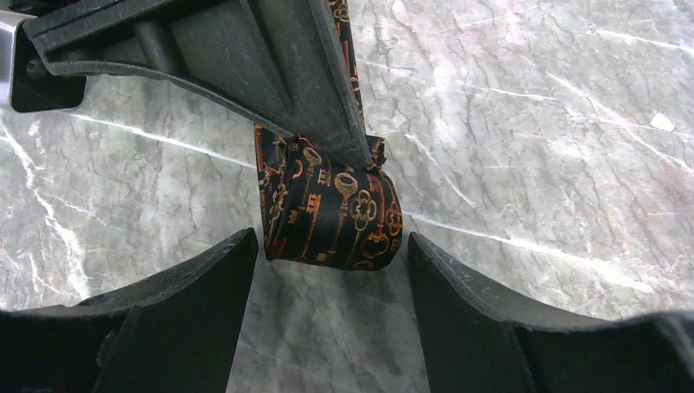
More than 0.073 meters between the camera and the point at (x=104, y=205)?
=> yes
More than 0.094 meters between the camera and the point at (x=344, y=125)?
=> yes
More than 0.07 meters between the camera and the point at (x=133, y=252)?
=> yes
